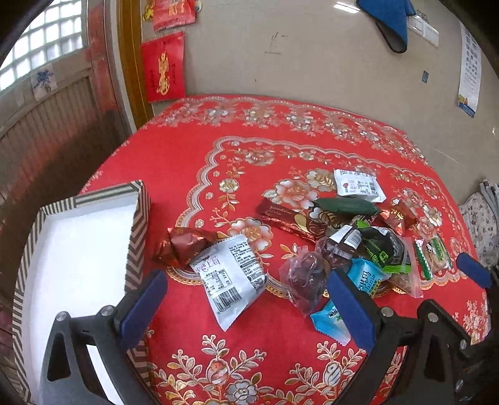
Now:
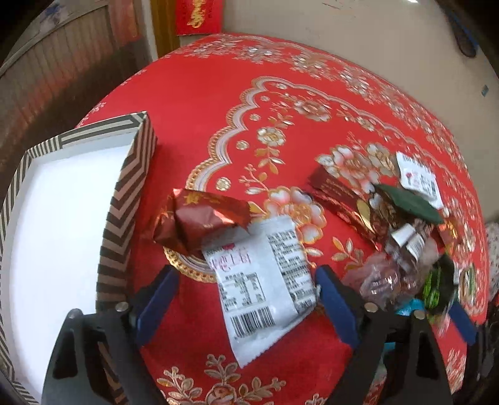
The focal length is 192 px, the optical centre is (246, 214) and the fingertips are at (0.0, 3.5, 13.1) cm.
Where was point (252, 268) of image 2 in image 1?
[221, 266]
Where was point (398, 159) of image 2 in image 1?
[336, 175]
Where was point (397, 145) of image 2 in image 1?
[337, 164]
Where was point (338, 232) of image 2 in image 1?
[284, 240]
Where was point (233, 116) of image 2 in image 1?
[201, 176]
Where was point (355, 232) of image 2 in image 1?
[297, 237]
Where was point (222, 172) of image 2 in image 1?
[198, 215]
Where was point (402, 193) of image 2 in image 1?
[337, 201]
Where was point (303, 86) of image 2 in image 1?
[253, 139]
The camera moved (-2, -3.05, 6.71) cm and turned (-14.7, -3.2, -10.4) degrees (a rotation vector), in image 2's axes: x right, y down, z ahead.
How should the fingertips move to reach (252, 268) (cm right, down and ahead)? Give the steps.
Match in image 1: (221, 266)
Lens distortion: small
Corrected for the turn = (221, 266) rotated by (14.7, 3.2, 10.4) degrees = (228, 211)
Shift in y = 211 - 268 = -57 px
Pixels from centre = 211 - 214 = -3 px
Depth = (focal length × move down - pixels from centre × move ahead) / shift = (192 × (-3.05) - (-3) × 6.71) / (-57) = (-585.6 - (-20.13)) / (-57) = -565.47 / (-57) = 9.9 cm
Right of the camera = (x - centre x) × depth / focal length = (252 - 246) × 9.9 / 192 = 0.3 cm
Down from the camera = (y - centre y) × depth / focal length = (268 - 214) × 9.9 / 192 = 2.8 cm
From the fingertips = (right, down, depth) - fingertips = (0.3, 2.8, 9.9) - (0.0, 3.5, 13.1) = (0.3, -0.7, -3.2) cm
Would the fingertips close on that exact spot? maybe
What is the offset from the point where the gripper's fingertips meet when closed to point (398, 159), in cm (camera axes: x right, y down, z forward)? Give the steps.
Match in image 1: (336, 175)
Lens distortion: too large to triangulate
Estimated depth ≈ 17.1 cm
Right of the camera ≈ 18.5 cm
Down from the camera ≈ -6.8 cm
From the fingertips = (right, down, depth) - fingertips = (18.5, -6.8, 17.1) - (0.0, 3.5, 13.1) = (18.5, -10.3, 4.0) cm
Would the fingertips close on that exact spot? no
